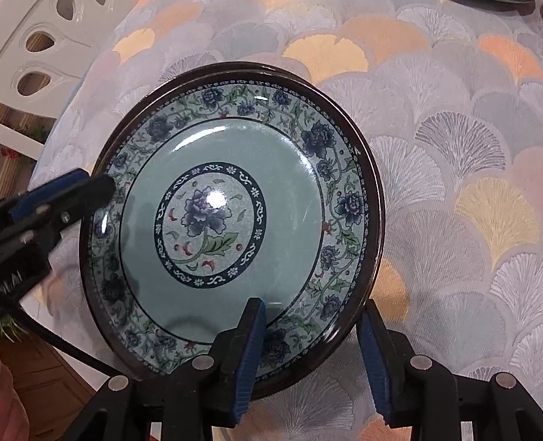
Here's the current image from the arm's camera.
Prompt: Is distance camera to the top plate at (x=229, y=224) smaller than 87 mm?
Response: nope

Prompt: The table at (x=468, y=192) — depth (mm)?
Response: around 128 mm

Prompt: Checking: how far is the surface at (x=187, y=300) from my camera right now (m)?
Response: around 0.141 m

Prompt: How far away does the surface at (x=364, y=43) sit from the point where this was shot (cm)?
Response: around 16.1 cm

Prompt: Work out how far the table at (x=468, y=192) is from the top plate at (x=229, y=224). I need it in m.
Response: around 0.127 m

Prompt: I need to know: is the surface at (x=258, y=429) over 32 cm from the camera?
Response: nope

